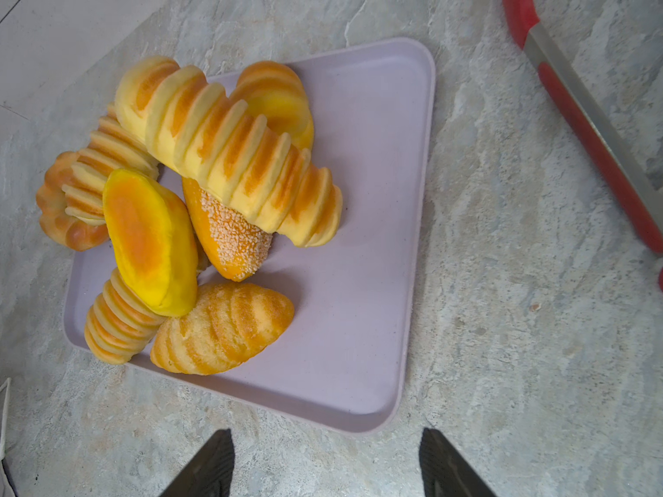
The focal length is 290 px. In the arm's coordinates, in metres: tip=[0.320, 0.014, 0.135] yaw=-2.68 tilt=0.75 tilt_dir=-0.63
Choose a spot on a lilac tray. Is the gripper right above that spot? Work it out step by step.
Lilac tray: at (351, 315)
Spot straight below the gripper: (389, 388)
Gap right in the image ≈ -0.026 m
Gap up in the image ≈ 0.047 m
Image right, in the arm's axes = (cos(yaw), sin(yaw)) = (cos(-2.68), sin(-2.68)) = (-0.895, -0.445)
Image up, in the arm's axes = (-sin(yaw), cos(yaw)) = (0.445, -0.895)
Move = gap right × image right + gap up × image up = -0.026 × (-0.895, -0.445) + 0.047 × (0.445, -0.895) = (0.044, -0.030) m
New position = tip + move = (0.320, 0.014) + (0.044, -0.030) = (0.364, -0.016) m
Distance to move = √(0.044² + (-0.030)²) = 0.053 m
Lined up (within 0.02 m)? 0.053 ≥ 0.02, so no
